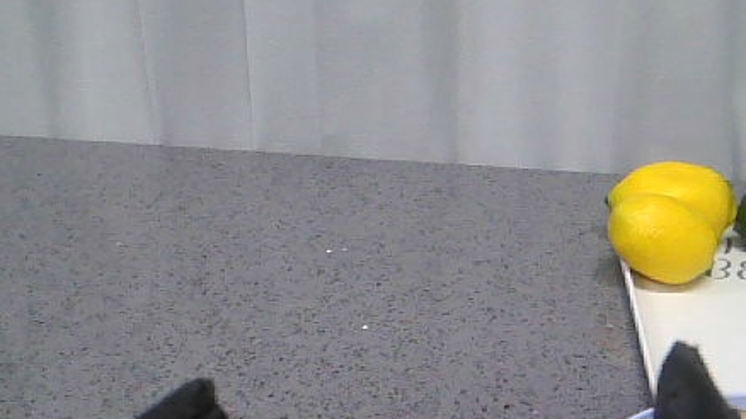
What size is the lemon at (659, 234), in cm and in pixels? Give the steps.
True size ≈ 6.9 cm
Endpoints: (625, 200), (698, 273)
Apparent size = √((698 - 625)² + (273 - 200)²) = 103 px
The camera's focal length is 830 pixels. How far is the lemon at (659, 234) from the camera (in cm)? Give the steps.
Depth = focal length × true size / apparent size = 830 × 6.9 / 103 = 55.6 cm
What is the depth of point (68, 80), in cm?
74.4
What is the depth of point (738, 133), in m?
0.745
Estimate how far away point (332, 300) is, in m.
0.546
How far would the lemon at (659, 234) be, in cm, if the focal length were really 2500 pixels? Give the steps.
Depth = focal length × true size / apparent size = 2500 × 6.9 / 103 = 167.5 cm
